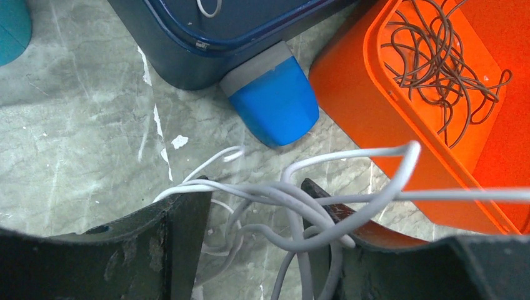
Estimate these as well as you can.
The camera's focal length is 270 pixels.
1. Assuming camera axes x forward, y right, z up, what's the position vector of the blue eraser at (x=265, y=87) with respect to the gripper fingertips, in centimeters?
(-0.2, 0.7, 5.3)
